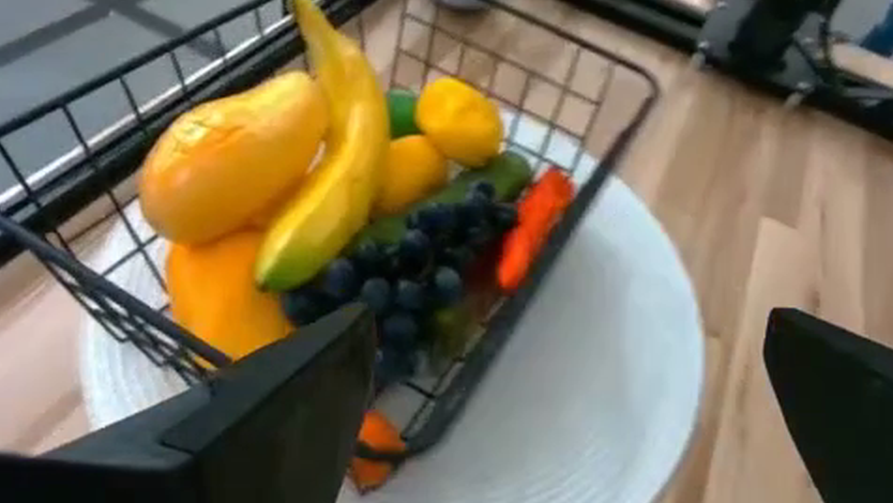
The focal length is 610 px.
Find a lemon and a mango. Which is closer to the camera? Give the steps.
Lemon: at (456, 117), depth: about 38.9 cm
Mango: at (226, 160), depth: about 29.0 cm
Depths: 29.0 < 38.9
Closer to the camera: mango
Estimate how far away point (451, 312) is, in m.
0.330
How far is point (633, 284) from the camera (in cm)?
42.3
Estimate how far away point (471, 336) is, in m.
0.350
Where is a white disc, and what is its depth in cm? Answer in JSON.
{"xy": [580, 395], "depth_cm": 35.7}
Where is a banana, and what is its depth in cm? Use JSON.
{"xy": [331, 151], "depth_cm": 34.4}
